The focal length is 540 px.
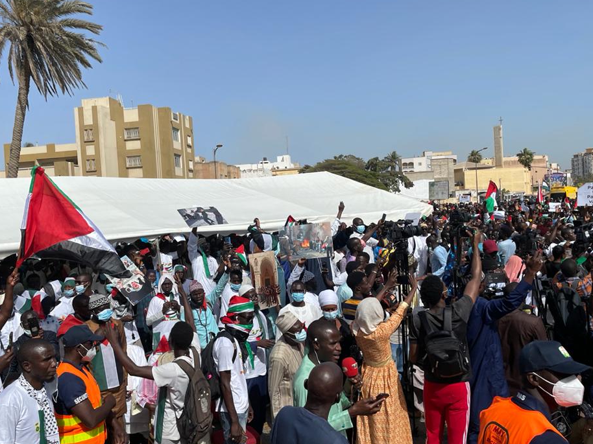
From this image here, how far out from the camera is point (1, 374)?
5529 mm

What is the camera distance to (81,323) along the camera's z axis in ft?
17.1

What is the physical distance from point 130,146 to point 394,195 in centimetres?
3819

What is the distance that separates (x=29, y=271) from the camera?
11079 mm

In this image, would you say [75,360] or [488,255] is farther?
[488,255]

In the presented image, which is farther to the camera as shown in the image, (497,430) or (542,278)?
(542,278)

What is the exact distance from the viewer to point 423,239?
1227 cm

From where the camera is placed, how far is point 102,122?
5135cm

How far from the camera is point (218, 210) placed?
50.8ft

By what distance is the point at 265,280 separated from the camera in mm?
7280

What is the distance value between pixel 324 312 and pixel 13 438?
10.1 ft

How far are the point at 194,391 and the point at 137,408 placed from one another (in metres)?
1.87

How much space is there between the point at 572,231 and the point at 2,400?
37.4 feet

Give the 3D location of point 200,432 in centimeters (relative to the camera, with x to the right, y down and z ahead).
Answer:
(-73, 160, 410)

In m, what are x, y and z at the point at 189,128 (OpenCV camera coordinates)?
(-11.95, -10.46, 59.99)

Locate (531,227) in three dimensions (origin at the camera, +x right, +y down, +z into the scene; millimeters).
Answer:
(6708, 148, 15652)

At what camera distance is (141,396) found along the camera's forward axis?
5415 mm

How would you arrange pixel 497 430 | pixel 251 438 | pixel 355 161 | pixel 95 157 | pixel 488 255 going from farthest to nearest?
1. pixel 355 161
2. pixel 95 157
3. pixel 488 255
4. pixel 251 438
5. pixel 497 430

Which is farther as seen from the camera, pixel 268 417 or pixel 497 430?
pixel 268 417

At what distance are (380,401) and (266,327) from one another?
2.47 m

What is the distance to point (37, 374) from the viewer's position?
3.49 meters

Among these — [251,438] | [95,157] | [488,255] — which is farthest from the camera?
[95,157]

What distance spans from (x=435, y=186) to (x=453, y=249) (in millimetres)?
31955
